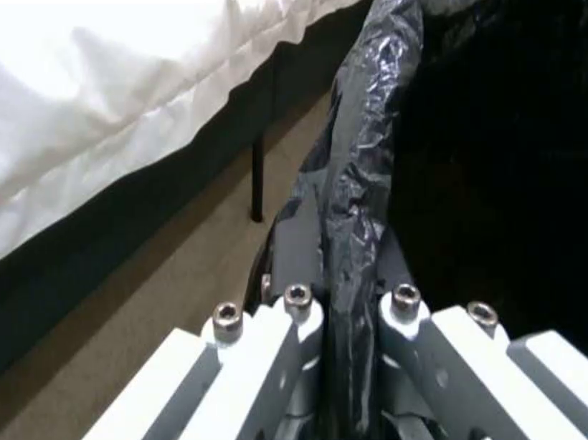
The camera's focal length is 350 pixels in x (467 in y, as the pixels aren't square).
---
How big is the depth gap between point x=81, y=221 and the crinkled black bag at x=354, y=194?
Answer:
0.244 metres
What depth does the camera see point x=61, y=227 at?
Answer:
0.330 metres
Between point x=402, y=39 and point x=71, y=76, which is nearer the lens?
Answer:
point x=402, y=39
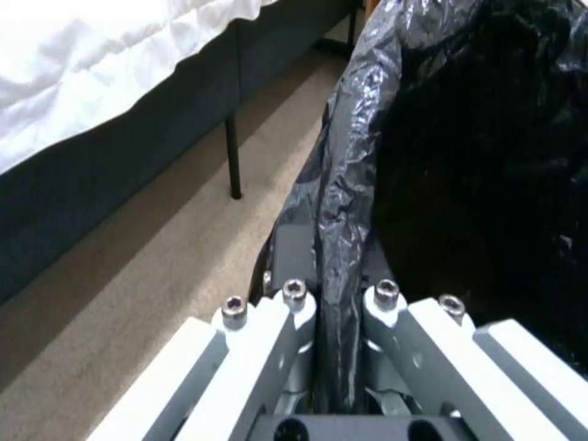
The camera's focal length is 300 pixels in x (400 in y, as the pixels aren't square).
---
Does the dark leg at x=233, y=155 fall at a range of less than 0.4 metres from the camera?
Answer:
nope
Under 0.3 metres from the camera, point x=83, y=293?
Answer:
nope
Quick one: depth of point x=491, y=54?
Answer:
0.161 metres
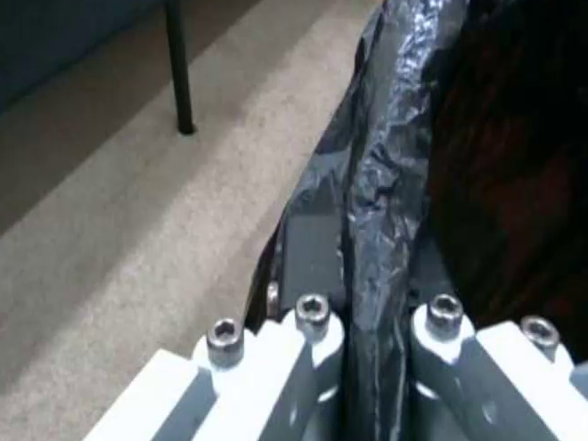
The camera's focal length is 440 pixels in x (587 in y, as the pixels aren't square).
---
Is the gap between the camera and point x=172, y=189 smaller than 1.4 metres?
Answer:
yep
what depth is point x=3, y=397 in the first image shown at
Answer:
0.509 metres
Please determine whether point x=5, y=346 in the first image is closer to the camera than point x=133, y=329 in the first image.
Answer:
yep
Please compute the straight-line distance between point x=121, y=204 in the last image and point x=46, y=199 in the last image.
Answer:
0.102 metres
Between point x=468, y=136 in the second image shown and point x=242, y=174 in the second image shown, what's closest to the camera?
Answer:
point x=468, y=136 in the second image shown
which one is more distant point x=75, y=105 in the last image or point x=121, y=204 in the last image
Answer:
point x=75, y=105 in the last image
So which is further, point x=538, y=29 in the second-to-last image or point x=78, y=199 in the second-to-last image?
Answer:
point x=78, y=199 in the second-to-last image
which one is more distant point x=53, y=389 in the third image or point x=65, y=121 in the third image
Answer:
point x=65, y=121 in the third image
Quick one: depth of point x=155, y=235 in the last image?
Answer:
0.594 metres
